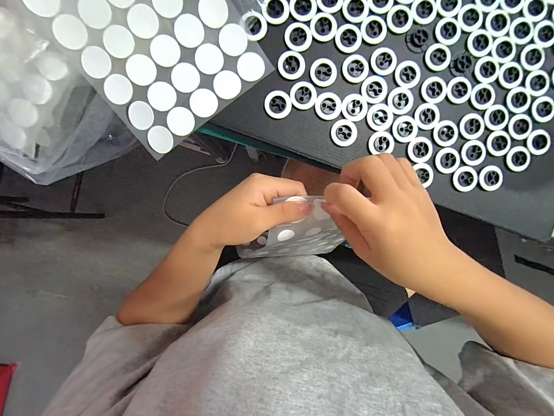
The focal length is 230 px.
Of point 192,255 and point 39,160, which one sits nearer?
point 192,255

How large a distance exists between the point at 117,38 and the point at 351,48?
9.31 inches

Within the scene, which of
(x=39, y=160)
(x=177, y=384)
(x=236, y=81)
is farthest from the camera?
(x=39, y=160)

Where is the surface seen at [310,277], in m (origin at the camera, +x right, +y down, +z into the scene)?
(0.055, 0.115, 0.385)

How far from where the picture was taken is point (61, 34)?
0.727ft

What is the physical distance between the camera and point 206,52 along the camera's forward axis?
0.24 m

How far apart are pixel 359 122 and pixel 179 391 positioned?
0.29m

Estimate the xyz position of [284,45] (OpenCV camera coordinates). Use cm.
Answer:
(0.8, -17.0, 24.6)

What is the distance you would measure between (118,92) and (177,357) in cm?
25.9

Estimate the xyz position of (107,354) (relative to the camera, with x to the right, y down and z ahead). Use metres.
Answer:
(-0.160, 0.139, 0.221)

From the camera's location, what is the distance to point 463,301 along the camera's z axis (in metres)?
0.20

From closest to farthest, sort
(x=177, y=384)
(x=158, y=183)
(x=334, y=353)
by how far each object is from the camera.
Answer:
(x=177, y=384) → (x=334, y=353) → (x=158, y=183)

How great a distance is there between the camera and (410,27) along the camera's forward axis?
25.3 cm

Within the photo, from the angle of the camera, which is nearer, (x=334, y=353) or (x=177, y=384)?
(x=177, y=384)

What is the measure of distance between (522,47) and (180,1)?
0.37 metres

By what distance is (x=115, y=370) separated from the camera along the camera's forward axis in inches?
7.92

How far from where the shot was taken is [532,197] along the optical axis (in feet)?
0.91

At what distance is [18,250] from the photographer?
3.295 feet

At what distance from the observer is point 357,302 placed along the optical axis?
0.38 metres

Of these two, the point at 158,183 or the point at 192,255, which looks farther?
the point at 158,183

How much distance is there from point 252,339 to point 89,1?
0.34 meters

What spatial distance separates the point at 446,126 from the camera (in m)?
0.26

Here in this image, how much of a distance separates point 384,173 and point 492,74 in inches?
8.66
